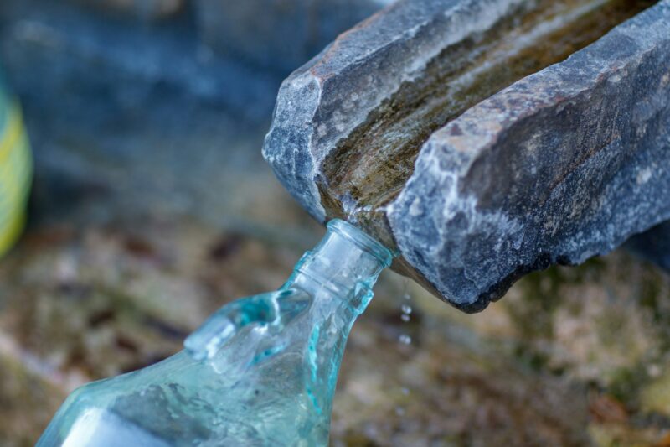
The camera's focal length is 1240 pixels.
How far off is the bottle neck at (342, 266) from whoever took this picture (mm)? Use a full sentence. The bottle neck at (342, 266) appears at a camera distance of 568 millimeters.
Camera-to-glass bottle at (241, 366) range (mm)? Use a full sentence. The camera depth at the glass bottle at (241, 366) is 568 millimeters.
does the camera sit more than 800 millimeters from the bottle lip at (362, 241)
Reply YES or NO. NO.
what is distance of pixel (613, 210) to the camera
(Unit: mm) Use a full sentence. From the viewpoint of this photo, pixel (613, 210) is 636 millimeters away.
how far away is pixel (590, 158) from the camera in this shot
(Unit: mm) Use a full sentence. In this image, the depth of pixel (590, 158) is roughly 593 millimeters.
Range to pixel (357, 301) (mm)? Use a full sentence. From where the picture was taken, pixel (357, 301) is about 577 millimeters away.
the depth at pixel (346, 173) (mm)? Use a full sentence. The estimated depth of pixel (346, 173) from the camera is 594 millimeters.
